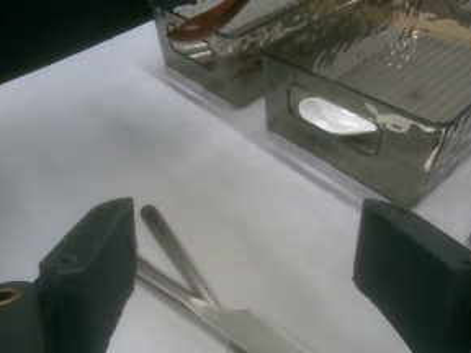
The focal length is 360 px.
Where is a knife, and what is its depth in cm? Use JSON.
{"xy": [249, 330], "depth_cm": 20.4}
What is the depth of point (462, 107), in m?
0.318
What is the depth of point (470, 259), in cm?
7.1
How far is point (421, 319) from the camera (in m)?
0.078
